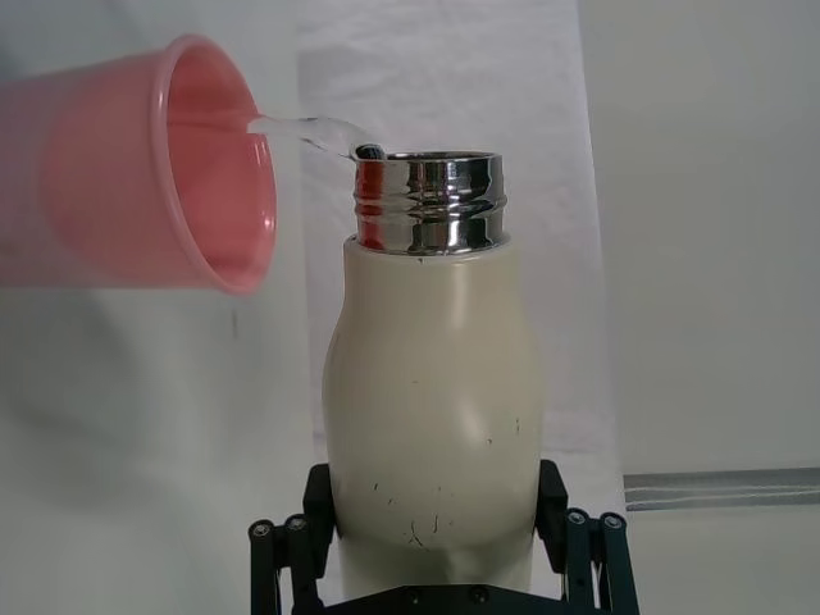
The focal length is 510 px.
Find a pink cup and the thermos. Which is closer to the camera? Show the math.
Pink cup: at (142, 180), depth ≈ 10.8 cm
Thermos: at (434, 424), depth ≈ 13.1 cm
Comparison: 10.8 < 13.1
Closer: pink cup
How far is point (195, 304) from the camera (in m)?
0.28
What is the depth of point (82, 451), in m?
0.19
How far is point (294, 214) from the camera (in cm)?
46.7
